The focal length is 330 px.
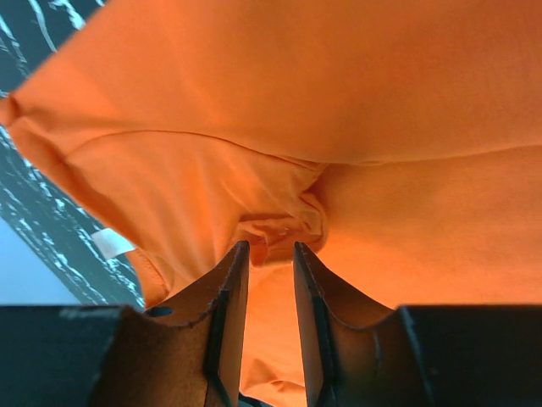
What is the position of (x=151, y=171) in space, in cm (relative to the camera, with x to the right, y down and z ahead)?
(-7.4, -2.1, 19.8)

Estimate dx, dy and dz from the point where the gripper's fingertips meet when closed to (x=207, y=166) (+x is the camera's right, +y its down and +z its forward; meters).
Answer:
(-0.032, -0.040, 0.021)

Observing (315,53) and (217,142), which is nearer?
(315,53)

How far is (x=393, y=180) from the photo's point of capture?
0.421ft

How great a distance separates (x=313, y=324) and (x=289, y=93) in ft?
0.279

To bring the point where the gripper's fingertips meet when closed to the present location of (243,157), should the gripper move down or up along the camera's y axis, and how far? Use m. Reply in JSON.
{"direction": "up", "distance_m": 0.042}

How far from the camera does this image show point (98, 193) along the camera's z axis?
0.237 meters

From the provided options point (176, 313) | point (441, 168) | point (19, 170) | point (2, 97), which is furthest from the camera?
point (19, 170)

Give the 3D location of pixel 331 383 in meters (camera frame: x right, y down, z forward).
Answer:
(0.011, 0.034, 0.064)

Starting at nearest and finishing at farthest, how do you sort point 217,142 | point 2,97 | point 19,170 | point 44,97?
point 217,142 → point 44,97 → point 2,97 → point 19,170

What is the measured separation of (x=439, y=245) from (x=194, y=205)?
0.134m

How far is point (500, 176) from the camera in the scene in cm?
10.8

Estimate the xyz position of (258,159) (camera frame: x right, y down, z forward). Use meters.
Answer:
(-0.007, -0.021, 0.147)

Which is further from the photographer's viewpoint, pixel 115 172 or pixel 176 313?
pixel 115 172

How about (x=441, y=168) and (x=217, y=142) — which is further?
(x=217, y=142)

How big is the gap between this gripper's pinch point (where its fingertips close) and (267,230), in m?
0.022

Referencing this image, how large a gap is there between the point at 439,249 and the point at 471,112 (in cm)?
6.0

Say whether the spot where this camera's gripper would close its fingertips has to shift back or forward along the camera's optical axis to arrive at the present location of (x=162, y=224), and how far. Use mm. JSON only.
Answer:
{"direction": "forward", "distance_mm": 83}

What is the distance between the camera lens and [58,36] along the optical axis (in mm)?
175

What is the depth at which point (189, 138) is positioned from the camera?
0.163 m

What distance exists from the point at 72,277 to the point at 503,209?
52.9 centimetres

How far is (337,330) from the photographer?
52 mm

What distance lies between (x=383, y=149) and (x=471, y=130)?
0.092ft

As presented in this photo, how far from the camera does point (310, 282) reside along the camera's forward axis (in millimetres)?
98

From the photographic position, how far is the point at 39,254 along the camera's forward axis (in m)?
0.492

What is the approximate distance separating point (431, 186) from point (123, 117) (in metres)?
0.155

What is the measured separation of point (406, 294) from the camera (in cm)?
16.3
